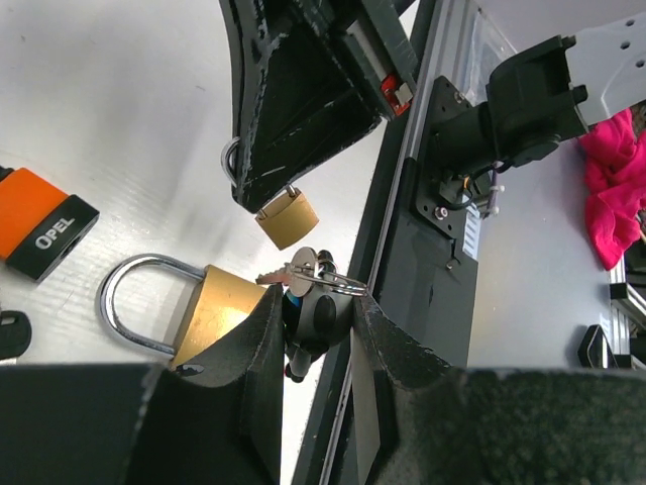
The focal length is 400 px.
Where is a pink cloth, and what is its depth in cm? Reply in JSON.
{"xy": [616, 164], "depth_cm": 68.5}
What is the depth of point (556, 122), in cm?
32.9
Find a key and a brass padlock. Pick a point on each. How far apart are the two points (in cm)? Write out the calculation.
Key: at (14, 322), depth: about 18.8 cm
Brass padlock: at (223, 298), depth: about 24.8 cm
Gap in the image plane: about 8.6 cm
Depth gap = 24.8 - 18.8 = 6.0 cm
Straight-line distance = sqrt(gap in the image plane^2 + depth gap^2) = sqrt(8.6^2 + 6.0^2) = 10.5 cm
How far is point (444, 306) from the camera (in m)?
0.395
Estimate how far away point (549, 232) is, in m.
0.586
